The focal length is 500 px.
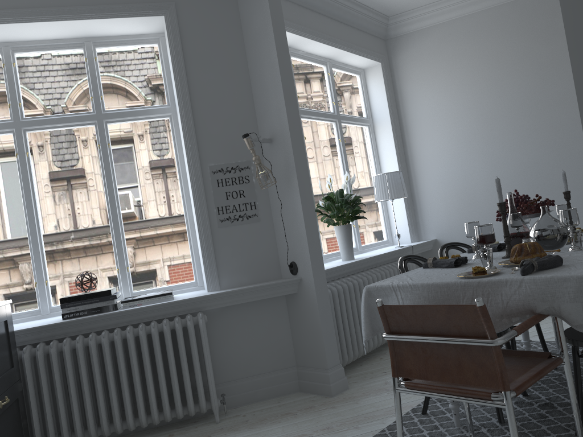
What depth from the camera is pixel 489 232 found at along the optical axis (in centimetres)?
229

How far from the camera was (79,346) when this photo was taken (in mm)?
3165

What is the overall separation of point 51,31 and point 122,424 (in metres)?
2.78

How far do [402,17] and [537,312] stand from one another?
4434mm

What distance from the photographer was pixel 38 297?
3.65m

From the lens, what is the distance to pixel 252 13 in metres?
3.70

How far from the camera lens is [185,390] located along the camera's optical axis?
330 cm

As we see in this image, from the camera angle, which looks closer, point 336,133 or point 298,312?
point 298,312

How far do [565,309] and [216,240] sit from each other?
2368 millimetres

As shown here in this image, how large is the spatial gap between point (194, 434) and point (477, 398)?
79.1 inches

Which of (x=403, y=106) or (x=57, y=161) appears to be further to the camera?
(x=403, y=106)

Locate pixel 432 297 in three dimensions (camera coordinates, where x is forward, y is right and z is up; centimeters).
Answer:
(223, 62, -35)

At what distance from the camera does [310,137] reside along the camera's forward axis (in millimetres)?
4827

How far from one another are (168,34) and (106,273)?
182 cm

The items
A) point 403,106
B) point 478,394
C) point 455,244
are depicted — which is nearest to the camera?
point 478,394

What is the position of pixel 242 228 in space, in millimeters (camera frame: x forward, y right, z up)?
(3697, -361, -73)

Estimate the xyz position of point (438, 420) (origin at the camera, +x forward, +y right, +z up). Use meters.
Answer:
(2.79, 0.81, -1.12)

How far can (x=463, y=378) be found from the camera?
73.4 inches

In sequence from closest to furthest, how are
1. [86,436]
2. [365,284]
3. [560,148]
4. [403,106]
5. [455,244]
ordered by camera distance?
[86,436] < [455,244] < [365,284] < [560,148] < [403,106]

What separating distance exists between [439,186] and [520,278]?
372 centimetres

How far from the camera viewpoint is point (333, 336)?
3.58 meters

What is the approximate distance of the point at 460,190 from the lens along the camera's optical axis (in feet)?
18.0
